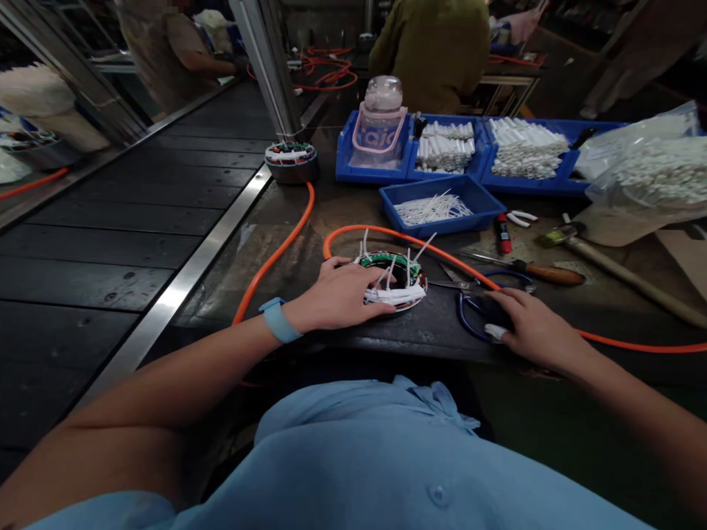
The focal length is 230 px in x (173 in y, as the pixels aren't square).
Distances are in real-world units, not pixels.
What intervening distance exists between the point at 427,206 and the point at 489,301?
0.273 meters

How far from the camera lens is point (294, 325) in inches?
8.93

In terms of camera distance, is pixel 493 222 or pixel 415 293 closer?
pixel 415 293

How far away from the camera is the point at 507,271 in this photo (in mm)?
381

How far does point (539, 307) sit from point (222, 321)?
1.473 ft

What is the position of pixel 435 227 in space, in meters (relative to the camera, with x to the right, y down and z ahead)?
(0.143, -0.086, 0.395)

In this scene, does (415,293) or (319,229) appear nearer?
(415,293)

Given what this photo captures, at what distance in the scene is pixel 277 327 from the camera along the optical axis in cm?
22.2

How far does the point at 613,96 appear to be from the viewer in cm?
172.7

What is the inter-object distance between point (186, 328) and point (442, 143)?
0.680 m

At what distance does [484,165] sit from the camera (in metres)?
0.468

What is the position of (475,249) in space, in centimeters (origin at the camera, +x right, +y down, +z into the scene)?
(23.0, -3.9, 42.8)

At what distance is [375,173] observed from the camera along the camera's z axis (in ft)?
1.668

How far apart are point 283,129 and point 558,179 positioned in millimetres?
622

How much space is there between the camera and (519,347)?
0.274 m

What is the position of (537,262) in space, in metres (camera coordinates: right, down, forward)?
(0.340, -0.006, 0.412)

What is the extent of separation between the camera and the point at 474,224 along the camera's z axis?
416mm

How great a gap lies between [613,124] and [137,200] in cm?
109.9

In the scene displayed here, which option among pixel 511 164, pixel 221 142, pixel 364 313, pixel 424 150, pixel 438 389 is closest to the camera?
pixel 364 313

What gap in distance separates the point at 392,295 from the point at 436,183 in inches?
13.81

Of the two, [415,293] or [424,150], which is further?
[424,150]

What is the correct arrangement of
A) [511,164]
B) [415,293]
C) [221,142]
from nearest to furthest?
[415,293] < [511,164] < [221,142]

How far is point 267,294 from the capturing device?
385mm
